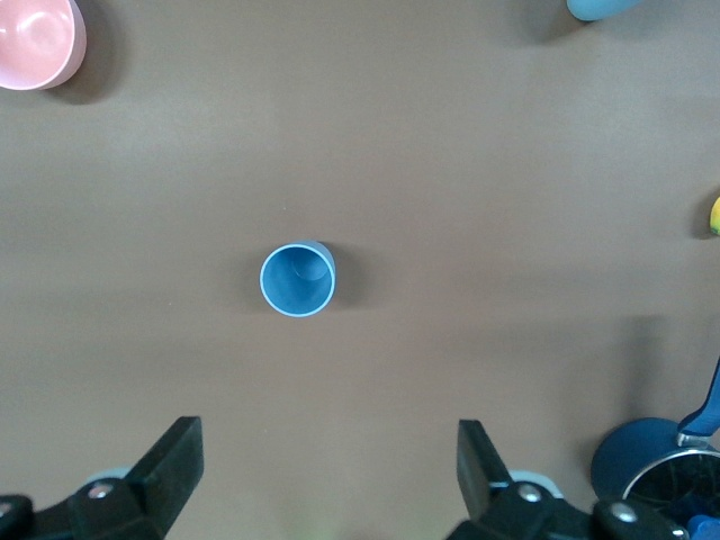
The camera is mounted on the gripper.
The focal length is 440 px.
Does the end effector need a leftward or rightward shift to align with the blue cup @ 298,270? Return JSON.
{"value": "left"}
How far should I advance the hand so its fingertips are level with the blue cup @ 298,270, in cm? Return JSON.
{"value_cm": 38.8}
